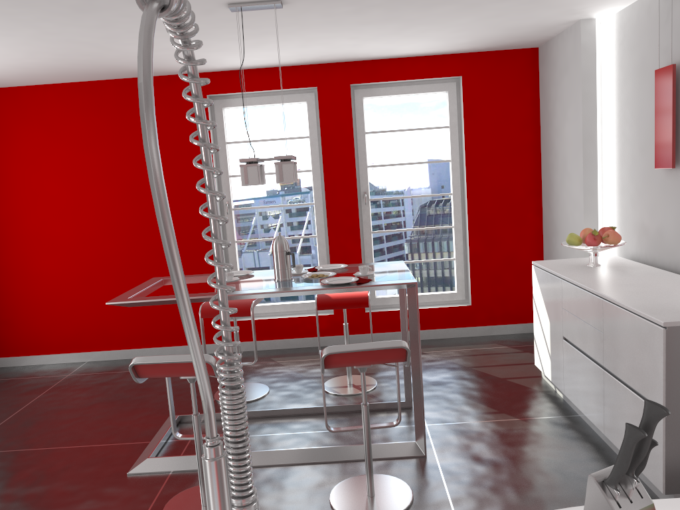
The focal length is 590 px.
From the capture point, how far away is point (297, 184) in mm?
5544

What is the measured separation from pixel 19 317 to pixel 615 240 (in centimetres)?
521

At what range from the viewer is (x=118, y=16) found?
11.2 feet

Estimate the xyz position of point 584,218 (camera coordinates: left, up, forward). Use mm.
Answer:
(-1859, 276, 4485)

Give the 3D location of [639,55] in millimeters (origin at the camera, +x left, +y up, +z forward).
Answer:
(-1983, 1323, 3904)

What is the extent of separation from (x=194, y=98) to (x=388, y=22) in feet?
12.0

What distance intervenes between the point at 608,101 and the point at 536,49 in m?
1.11

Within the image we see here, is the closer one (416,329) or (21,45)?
(416,329)

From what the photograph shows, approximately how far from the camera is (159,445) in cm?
360

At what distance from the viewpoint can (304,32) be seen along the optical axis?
13.5ft

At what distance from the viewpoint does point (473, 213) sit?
5.44 m

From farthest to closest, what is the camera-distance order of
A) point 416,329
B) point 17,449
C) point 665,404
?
point 17,449, point 416,329, point 665,404

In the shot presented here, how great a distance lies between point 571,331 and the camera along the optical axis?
11.8 feet

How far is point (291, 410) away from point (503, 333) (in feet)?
8.04

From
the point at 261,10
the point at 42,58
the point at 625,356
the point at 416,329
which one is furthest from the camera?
the point at 42,58

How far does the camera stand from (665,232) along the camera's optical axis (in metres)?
3.72

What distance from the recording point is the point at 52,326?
18.5 ft

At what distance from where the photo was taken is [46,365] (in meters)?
5.62

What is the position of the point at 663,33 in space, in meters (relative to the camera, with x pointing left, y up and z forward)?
(-1.97, 1.35, 3.59)

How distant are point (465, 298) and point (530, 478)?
276cm

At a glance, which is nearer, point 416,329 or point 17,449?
point 416,329

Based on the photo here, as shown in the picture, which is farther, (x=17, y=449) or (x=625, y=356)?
(x=17, y=449)

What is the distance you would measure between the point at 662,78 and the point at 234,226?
12.1ft
